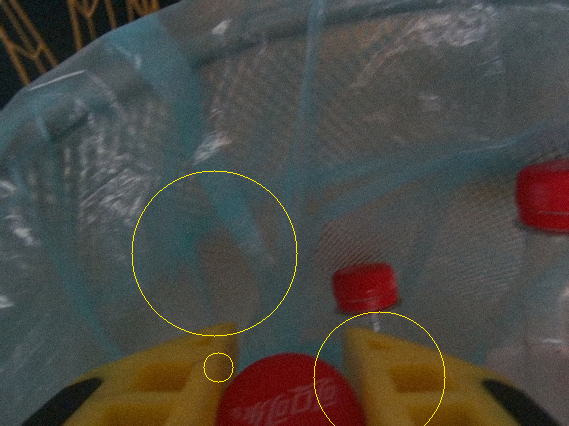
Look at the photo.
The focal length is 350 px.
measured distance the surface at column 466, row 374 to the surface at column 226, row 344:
50 mm.
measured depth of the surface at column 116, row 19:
220 mm.
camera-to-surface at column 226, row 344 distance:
80 mm.
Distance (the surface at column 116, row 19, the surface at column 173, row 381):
231 mm.
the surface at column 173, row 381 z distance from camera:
72 mm.
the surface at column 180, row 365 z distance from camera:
71 mm.
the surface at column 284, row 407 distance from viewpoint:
73 mm.
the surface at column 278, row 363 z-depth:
85 mm.
